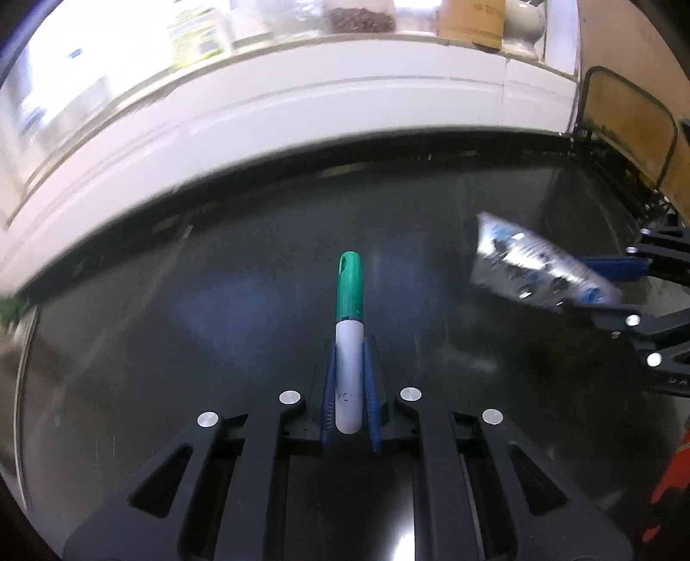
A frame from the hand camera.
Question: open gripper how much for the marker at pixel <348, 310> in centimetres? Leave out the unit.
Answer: 1.3

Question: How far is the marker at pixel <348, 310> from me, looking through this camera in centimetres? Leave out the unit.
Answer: 12.7

